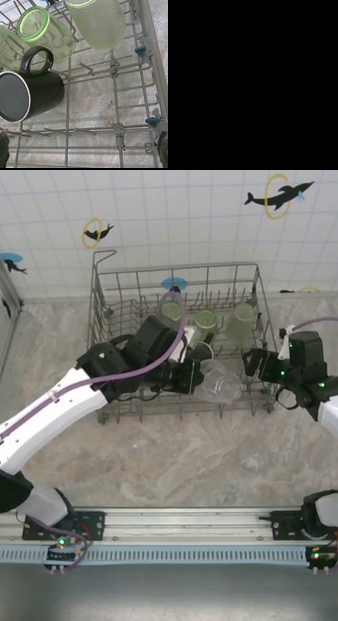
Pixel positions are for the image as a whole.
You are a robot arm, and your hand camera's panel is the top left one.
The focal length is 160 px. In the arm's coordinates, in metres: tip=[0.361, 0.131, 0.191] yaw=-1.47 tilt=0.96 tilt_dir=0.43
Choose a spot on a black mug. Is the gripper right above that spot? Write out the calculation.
Black mug: at (27, 95)
Where the gripper would land: (131, 149)
Gap right in the picture ≈ -0.113 m
Gap up in the picture ≈ 0.068 m
Picture right, in the arm's axes = (cos(yaw), sin(yaw)) = (cos(-1.47), sin(-1.47)) = (0.101, -0.995)
Picture up, in the arm's axes = (-sin(yaw), cos(yaw)) = (0.995, 0.101)
Move = gap right * picture right + gap up * picture up = -0.113 * (0.101, -0.995) + 0.068 * (0.995, 0.101) = (0.056, 0.119) m
Goal = tip + move = (0.361, 0.131) + (0.056, 0.119) = (0.417, 0.250) m
Length of the move = sqrt(0.056^2 + 0.119^2) = 0.132 m
Lined up (within 0.02 m)? 0.132 >= 0.02, so no
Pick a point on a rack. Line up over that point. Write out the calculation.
Rack: at (114, 84)
Where the gripper would land: (131, 149)
Gap right in the picture ≈ -0.009 m
Gap up in the picture ≈ 0.099 m
Picture right, in the arm's axes = (cos(yaw), sin(yaw)) = (cos(-1.47), sin(-1.47)) = (0.101, -0.995)
Picture up, in the arm's axes = (-sin(yaw), cos(yaw)) = (0.995, 0.101)
Move = gap right * picture right + gap up * picture up = -0.009 * (0.101, -0.995) + 0.099 * (0.995, 0.101) = (0.098, 0.019) m
Goal = tip + move = (0.361, 0.131) + (0.098, 0.019) = (0.459, 0.150) m
Length of the move = sqrt(0.098^2 + 0.019^2) = 0.100 m
Lined up to begin with (within 0.02 m)? 0.100 >= 0.02, so no
